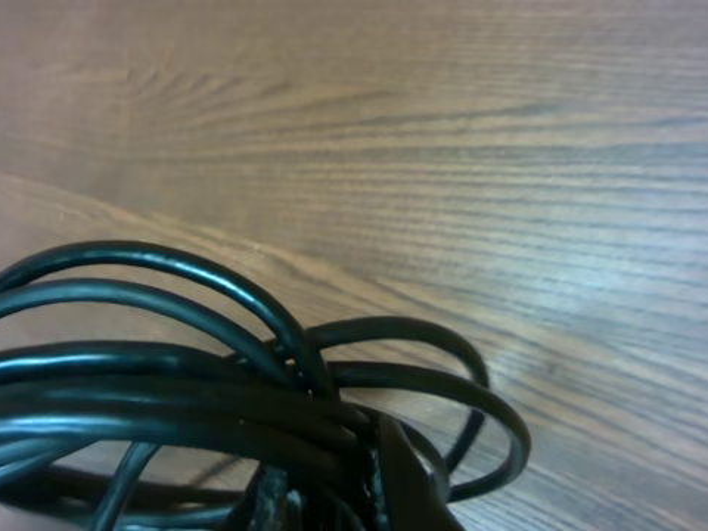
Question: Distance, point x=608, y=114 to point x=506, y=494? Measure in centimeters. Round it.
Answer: About 21cm

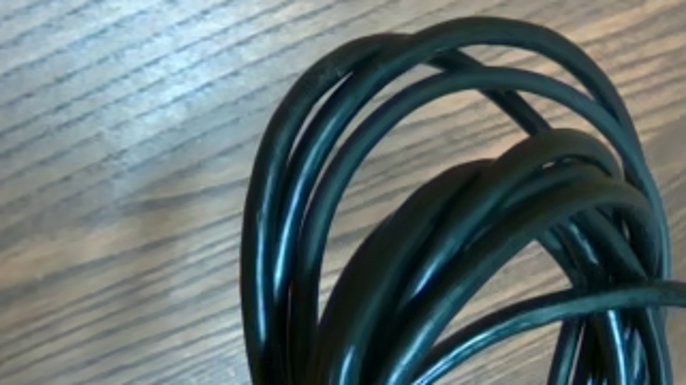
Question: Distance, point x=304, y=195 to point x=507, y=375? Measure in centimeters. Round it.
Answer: About 20cm

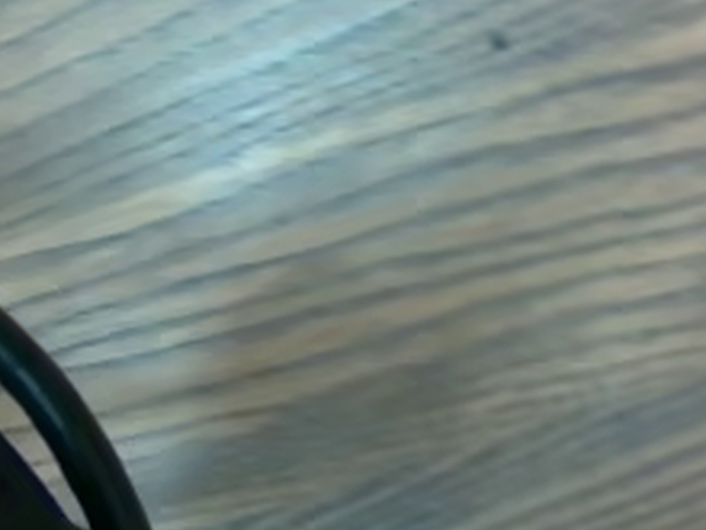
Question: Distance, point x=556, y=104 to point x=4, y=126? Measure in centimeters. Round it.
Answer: About 11cm

